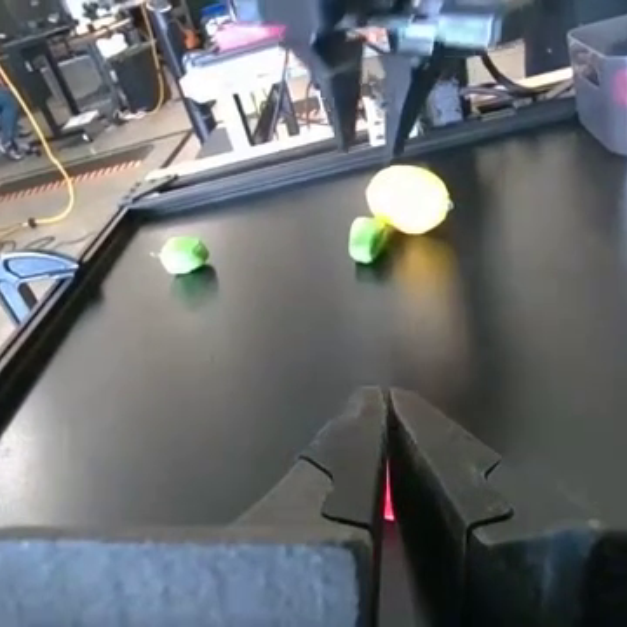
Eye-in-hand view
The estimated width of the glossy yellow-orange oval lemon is 6.2 cm.
